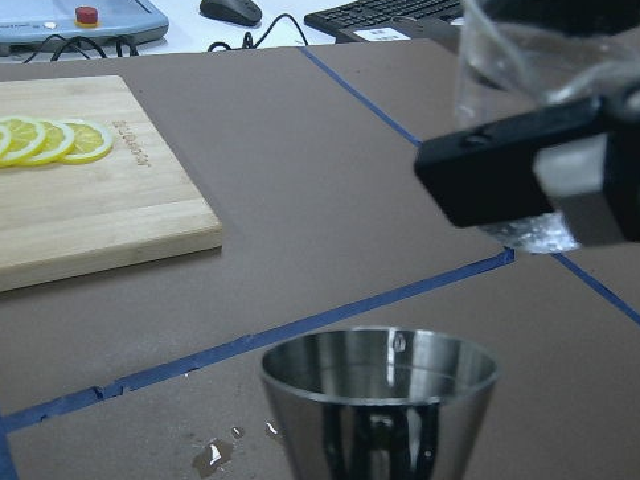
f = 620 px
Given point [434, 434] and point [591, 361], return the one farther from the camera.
point [591, 361]
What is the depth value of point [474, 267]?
44.6 cm
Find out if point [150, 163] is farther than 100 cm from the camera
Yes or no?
no
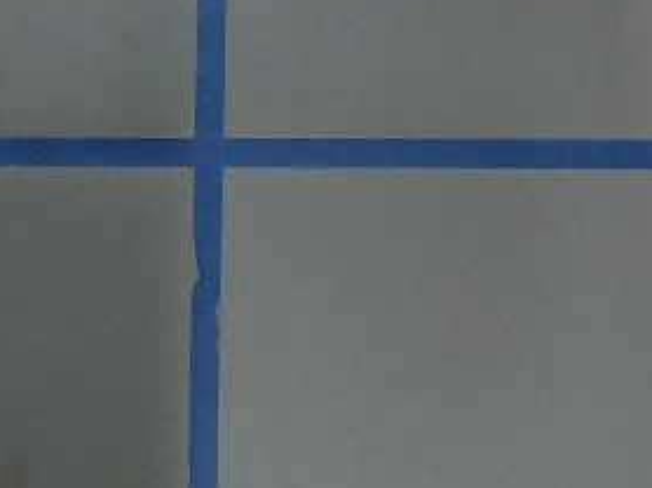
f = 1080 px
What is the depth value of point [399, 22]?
36.9 cm
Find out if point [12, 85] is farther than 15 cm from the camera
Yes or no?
yes
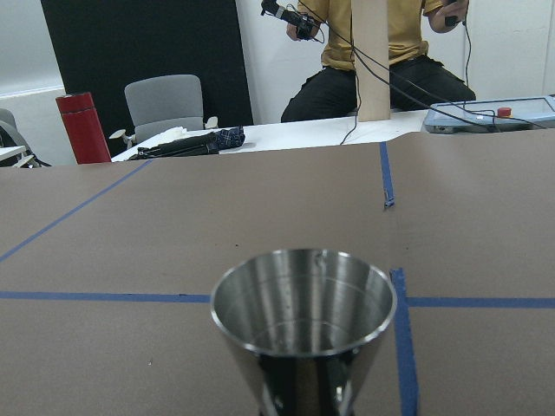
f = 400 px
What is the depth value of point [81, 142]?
77.7 cm
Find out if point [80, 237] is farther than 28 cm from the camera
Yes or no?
yes
